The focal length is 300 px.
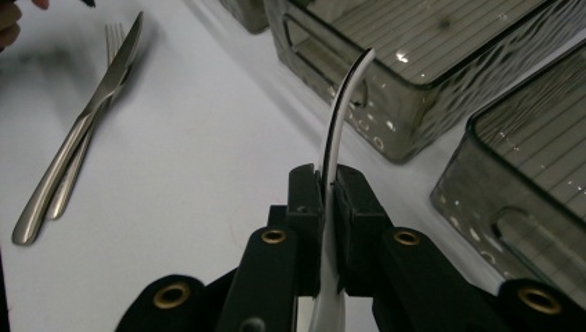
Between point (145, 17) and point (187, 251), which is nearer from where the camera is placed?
point (187, 251)

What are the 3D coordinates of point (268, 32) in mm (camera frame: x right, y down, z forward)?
(-23, -128, 289)

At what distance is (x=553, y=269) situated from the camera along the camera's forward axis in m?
0.126

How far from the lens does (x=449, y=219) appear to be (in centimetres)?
17.4

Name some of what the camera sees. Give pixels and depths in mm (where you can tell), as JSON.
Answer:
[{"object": "spoon", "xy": [342, 116]}, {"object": "knife", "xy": [89, 116], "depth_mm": 256}]

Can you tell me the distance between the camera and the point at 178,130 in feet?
0.817

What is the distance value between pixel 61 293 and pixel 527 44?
33.2cm

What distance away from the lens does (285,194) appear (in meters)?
0.206

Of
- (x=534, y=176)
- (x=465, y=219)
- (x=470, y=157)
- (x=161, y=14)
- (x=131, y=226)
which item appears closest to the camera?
(x=470, y=157)

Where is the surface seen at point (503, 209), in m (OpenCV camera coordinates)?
(0.092, 0.019, 0.129)

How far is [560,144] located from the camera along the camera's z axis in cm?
18.9

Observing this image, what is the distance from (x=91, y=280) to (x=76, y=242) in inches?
1.33

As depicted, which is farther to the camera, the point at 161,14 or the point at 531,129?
the point at 161,14

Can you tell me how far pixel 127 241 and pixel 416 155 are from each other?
0.683ft

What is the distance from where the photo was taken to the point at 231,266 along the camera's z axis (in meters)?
0.189

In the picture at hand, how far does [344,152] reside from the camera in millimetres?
213

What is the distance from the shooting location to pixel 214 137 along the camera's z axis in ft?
0.784

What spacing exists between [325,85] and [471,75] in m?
0.091
